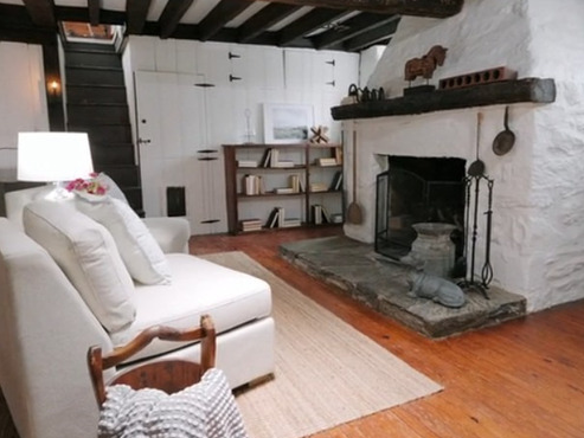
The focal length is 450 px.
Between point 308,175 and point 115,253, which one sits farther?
point 308,175

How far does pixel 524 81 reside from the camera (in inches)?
103

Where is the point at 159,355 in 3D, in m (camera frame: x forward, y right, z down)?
(1.76, -0.51, 0.53)

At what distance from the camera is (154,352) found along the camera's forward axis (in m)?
1.74

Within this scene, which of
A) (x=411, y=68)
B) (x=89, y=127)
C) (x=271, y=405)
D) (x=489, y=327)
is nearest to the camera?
(x=271, y=405)

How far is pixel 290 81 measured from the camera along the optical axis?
5.84 metres

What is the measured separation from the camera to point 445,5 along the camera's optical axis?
325 cm

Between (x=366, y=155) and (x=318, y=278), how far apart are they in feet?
4.55

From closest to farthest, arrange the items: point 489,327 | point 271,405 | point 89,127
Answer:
point 271,405 → point 489,327 → point 89,127

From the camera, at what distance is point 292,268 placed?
4040 mm

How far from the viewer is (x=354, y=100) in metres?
4.34

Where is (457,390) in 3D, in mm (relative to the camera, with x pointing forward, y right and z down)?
(2000, 756, 779)

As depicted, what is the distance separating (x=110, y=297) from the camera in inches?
64.4

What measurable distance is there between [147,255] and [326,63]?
15.4 feet

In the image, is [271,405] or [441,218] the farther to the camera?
[441,218]

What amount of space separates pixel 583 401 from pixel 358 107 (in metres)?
2.93

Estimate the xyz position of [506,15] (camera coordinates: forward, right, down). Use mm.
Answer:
(2945, 1438, -1358)

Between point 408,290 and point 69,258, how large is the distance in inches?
83.7

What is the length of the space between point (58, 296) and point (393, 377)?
4.88 feet

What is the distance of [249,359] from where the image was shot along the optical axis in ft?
6.64

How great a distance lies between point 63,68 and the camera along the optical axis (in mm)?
5419

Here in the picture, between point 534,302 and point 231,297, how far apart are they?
6.79 feet

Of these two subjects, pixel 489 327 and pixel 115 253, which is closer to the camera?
pixel 115 253
